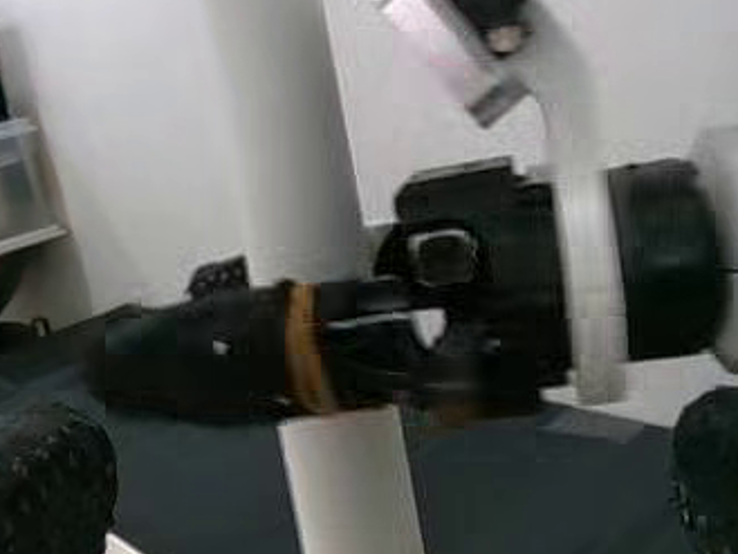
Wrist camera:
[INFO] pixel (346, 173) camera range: 22.6 cm
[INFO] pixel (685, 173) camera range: 21.0 cm
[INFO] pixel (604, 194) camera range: 20.1 cm
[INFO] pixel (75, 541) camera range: 8.5 cm
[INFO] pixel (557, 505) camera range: 46.3 cm
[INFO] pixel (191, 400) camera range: 20.8 cm
